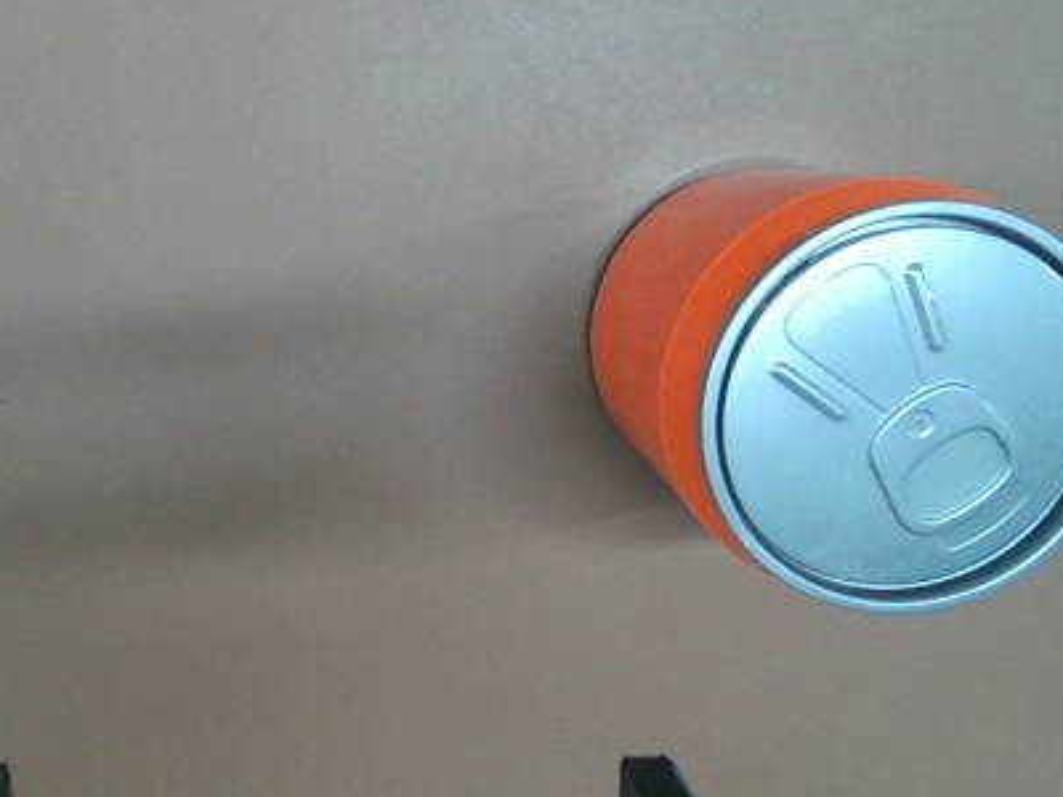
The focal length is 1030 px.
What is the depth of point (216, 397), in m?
0.611
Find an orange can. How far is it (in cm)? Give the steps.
Position in the image: (867, 370)
Endpoints: (753, 563), (961, 186)
Size in the image = √((961 − 753)² + (563 − 186)²) = 431 px
Real size ≈ 16.3 cm
Depth = focal length × real size / size in the image = 1030 × 16.3 / 431 = 39.0 cm
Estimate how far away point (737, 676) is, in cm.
64.4
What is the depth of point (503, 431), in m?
0.612
